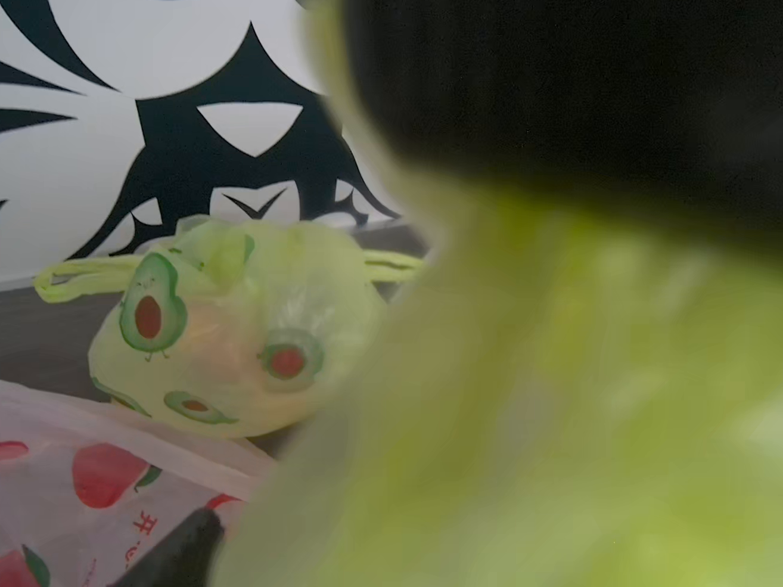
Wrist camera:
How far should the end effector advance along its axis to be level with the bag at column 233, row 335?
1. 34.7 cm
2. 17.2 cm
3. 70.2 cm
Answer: 2
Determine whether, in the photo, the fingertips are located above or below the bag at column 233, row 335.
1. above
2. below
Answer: 2
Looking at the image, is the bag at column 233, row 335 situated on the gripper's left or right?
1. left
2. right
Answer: 1
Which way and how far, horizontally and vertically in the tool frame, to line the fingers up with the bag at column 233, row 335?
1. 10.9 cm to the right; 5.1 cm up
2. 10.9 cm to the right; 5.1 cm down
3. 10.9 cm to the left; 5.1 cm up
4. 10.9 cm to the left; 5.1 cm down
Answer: 4
